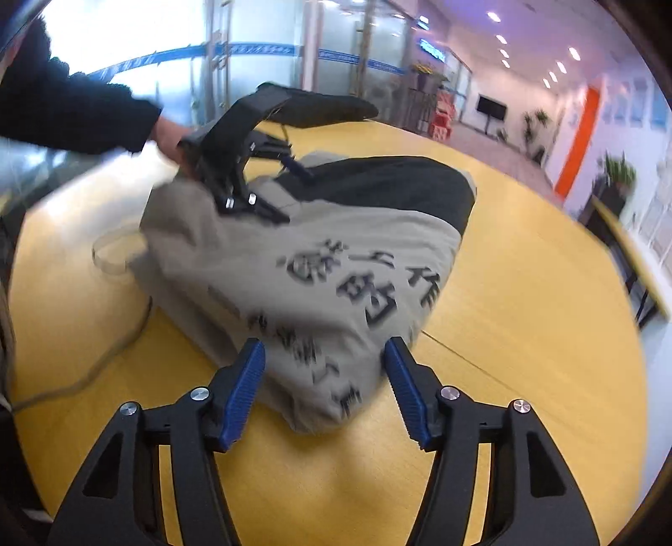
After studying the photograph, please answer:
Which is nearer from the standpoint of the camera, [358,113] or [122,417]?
[122,417]

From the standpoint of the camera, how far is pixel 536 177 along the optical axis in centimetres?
366.5

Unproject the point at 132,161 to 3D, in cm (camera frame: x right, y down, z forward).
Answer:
(-52.2, -31.3, 51.2)

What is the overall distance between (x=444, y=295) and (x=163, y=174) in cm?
55.6

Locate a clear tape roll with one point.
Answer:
[111, 252]

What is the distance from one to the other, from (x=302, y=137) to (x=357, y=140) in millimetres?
156

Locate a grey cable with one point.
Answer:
[105,356]

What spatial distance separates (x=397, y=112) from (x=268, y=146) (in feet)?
15.23

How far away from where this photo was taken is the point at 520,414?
2.28 inches

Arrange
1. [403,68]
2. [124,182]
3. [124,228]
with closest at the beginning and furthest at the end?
[124,228] → [124,182] → [403,68]

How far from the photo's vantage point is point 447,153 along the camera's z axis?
701 millimetres

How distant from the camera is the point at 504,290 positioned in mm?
278

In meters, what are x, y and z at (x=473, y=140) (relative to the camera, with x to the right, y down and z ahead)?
(3.330, -3.034, 4.491)

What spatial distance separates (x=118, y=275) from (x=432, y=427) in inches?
12.69

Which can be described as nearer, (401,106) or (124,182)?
(124,182)

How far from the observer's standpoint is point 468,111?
184.93 inches

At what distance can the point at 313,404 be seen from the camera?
120mm

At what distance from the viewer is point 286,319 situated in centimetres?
14.2

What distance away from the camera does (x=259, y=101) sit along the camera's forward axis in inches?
8.41
